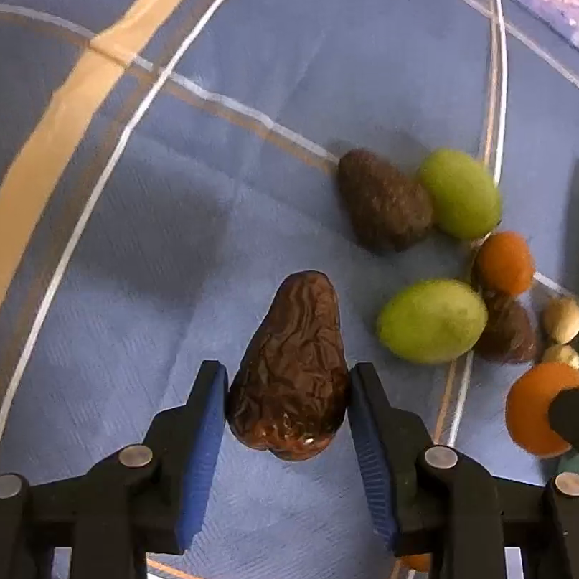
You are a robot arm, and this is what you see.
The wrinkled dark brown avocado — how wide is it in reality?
3.1 centimetres.
